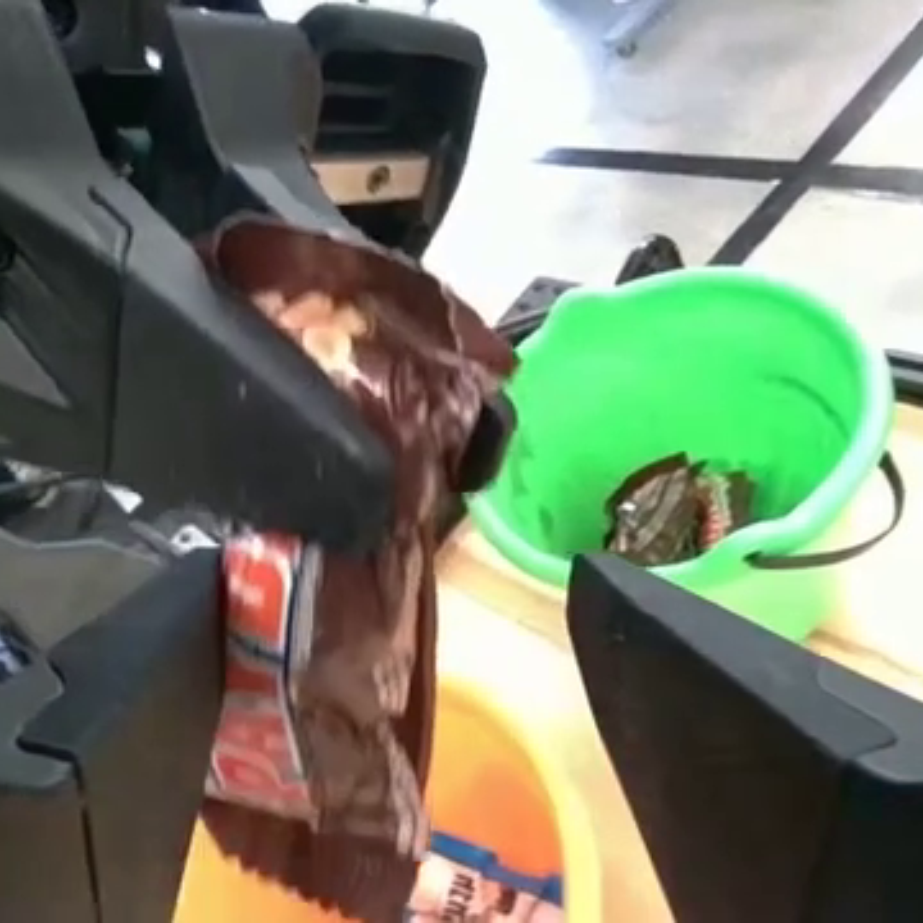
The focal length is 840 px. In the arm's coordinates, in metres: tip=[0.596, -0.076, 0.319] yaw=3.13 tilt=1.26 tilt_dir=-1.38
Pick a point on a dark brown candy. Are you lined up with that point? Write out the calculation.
Dark brown candy: pixel (362, 647)
Going straight down, the gripper lands at: (424, 598)
Offset right in the picture ~ -0.003 m
Offset up in the picture ~ -0.014 m
Picture right, in the arm's axes = (cos(yaw), sin(yaw)) = (cos(3.13), sin(3.13)) = (-1.000, 0.012)
Picture up, in the arm's axes = (-sin(yaw), cos(yaw)) = (-0.012, -1.000)
Move = offset right * picture right + offset up * picture up = -0.003 * (-1.000, 0.012) + (-0.014) * (-0.012, -1.000) = (0.003, 0.014) m
New position = tip + move = (0.596, -0.076) + (0.003, 0.014) = (0.599, -0.062) m
Distance to move = sqrt(0.003**2 + 0.014**2) = 0.014 m
Lined up (within 0.02 m)? 0.014 < 0.02, so yes
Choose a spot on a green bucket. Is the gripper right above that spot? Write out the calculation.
Green bucket: pixel (696, 421)
Going straight down, the gripper lands at: (424, 598)
Offset right in the picture ~ 0.045 m
Offset up in the picture ~ 0.259 m
Picture right, in the arm's axes = (cos(yaw), sin(yaw)) = (cos(3.13), sin(3.13)) = (-1.000, 0.012)
Picture up, in the arm's axes = (-sin(yaw), cos(yaw)) = (-0.012, -1.000)
Move = offset right * picture right + offset up * picture up = 0.045 * (-1.000, 0.012) + 0.259 * (-0.012, -1.000) = (-0.048, -0.258) m
New position = tip + move = (0.596, -0.076) + (-0.048, -0.258) = (0.548, -0.334) m
Distance to move = sqrt((-0.048)**2 + (-0.258)**2) = 0.262 m
Lined up (within 0.02 m)? 0.262 >= 0.02, so no
